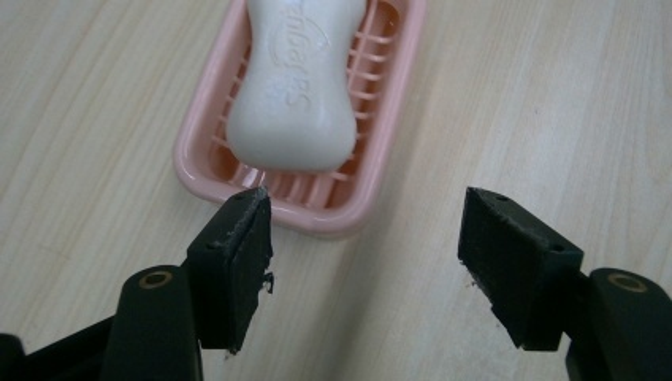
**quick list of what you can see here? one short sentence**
A white bar of soap in a pink slotted dish on a light wood-grain surface, with two black gripper fingers in front.

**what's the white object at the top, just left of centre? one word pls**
Soap

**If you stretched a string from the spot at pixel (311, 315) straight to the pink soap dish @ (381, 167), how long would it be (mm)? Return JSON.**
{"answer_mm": 75}

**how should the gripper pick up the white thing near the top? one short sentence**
Grip it gently but securely around its narrow waist, since it could be slippery.

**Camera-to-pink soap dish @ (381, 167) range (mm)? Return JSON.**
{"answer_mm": 135}

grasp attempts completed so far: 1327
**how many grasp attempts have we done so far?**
1327 grasp attempts

